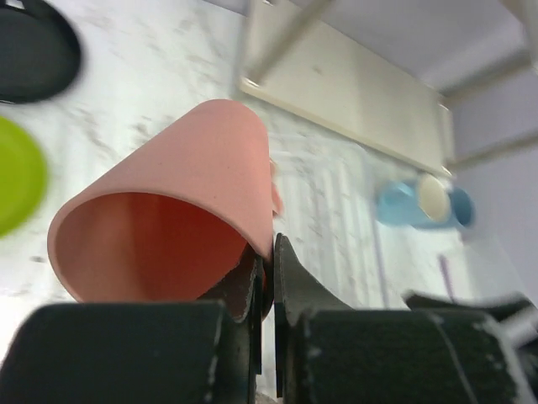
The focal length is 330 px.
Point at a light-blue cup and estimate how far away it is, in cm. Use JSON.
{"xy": [414, 202], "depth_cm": 54.9}
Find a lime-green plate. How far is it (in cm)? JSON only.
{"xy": [23, 166], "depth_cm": 36.4}
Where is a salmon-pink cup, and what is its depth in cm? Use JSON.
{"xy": [157, 231], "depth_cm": 17.6}
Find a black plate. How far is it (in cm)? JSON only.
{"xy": [39, 45], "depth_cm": 40.0}
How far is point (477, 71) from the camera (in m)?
0.689
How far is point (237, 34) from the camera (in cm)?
56.5
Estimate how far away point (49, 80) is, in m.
0.396
